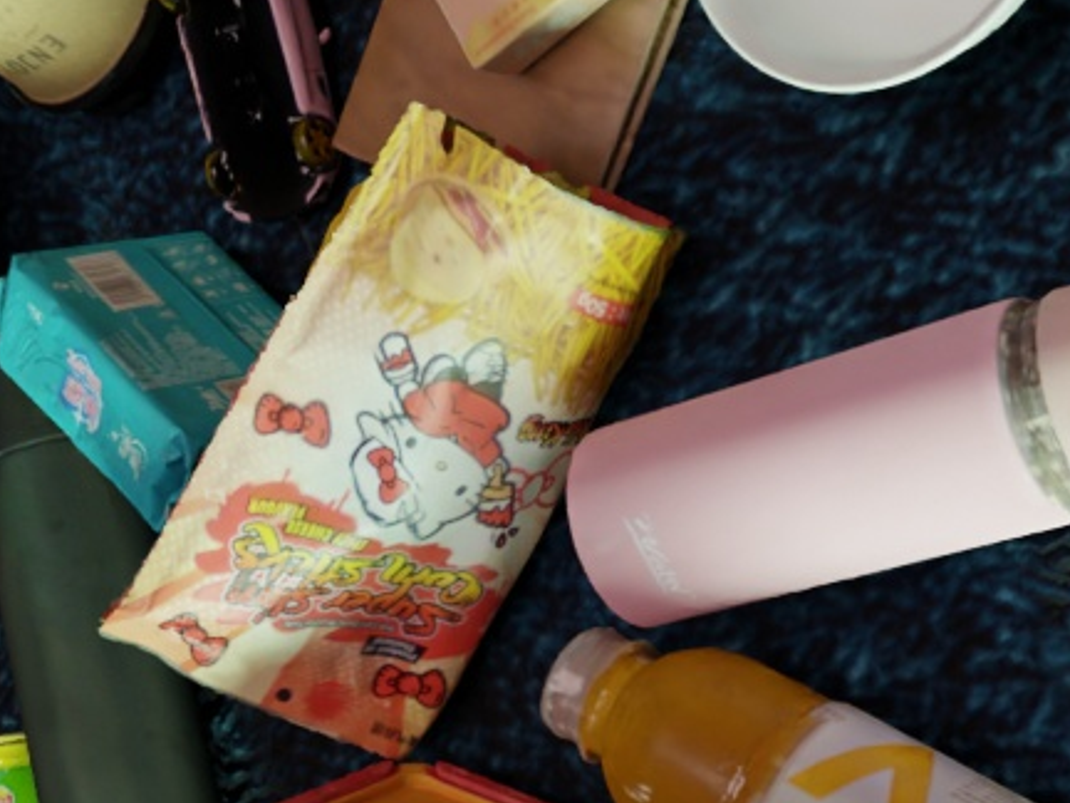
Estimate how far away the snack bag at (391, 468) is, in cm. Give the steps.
Edges: (557, 177), (249, 701)
True size ≈ 19.9 cm
Apparent size = √((557 - 249)² + (701 - 177)²) = 608 px
Focal length ≈ 2270 px
Depth = focal length · true size / apparent size = 2270 · 19.9 / 608 = 74.3 cm
